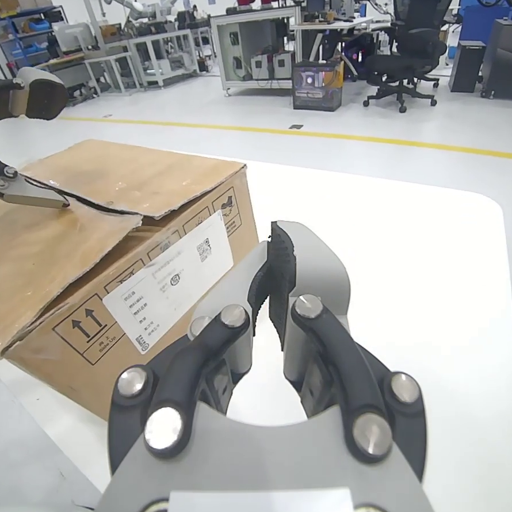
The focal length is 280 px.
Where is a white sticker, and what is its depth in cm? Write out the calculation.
Pixel: (158, 294)
Opposite edges: (121, 327), (229, 244)
Apparent size = √((229 − 121)² + (327 − 244)²) = 136 px
Real size ≈ 11.9 cm
Distance = focal length × real size / apparent size = 280 × 11.9 / 136 = 24.5 cm
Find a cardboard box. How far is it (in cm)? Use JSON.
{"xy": [33, 275], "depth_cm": 19.7}
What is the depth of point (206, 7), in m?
5.292
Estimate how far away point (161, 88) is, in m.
4.577
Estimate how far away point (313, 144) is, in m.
2.231
